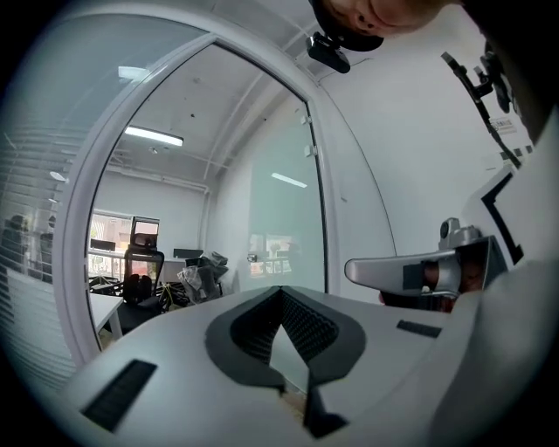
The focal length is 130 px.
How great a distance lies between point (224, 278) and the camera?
2391 millimetres

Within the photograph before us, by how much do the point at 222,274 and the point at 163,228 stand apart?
2.308 metres

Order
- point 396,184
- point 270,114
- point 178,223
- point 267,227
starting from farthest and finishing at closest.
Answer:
point 178,223 → point 270,114 → point 267,227 → point 396,184

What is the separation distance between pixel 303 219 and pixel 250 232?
719 mm

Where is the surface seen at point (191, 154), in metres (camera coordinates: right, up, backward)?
(-2.435, 1.932, -2.981)

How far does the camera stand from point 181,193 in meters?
3.198

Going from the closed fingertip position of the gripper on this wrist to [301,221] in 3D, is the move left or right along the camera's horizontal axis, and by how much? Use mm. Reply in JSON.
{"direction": "right", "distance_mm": 132}

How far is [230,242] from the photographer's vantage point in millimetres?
2485

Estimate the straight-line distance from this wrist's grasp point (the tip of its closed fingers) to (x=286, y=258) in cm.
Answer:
83.1

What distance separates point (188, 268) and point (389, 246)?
2.500 meters

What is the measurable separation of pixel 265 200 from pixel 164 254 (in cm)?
341.4

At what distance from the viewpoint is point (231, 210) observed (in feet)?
8.679

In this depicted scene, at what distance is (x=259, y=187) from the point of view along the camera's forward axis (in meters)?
1.323

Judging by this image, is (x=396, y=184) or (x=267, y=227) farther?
(x=267, y=227)

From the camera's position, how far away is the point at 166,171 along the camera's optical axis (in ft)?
9.349

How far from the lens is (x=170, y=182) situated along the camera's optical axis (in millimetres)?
2888

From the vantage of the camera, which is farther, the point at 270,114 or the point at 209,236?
the point at 209,236

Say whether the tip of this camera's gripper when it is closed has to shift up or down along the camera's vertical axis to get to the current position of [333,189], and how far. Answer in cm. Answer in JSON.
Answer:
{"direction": "up", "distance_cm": 26.9}

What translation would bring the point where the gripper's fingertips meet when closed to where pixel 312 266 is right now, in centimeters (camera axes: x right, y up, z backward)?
(18.1, -19.9, -63.2)

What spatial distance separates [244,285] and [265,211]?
1352mm

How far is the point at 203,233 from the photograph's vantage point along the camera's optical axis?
11.453 feet

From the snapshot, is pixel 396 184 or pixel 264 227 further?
pixel 264 227

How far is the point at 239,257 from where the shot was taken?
211.9cm

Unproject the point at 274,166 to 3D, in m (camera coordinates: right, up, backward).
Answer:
(-0.051, 0.537, -1.164)

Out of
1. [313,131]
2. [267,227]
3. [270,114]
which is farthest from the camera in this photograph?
[270,114]

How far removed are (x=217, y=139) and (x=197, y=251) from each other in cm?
295.1

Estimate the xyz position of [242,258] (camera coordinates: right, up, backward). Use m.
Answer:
(-0.611, -0.565, -2.047)
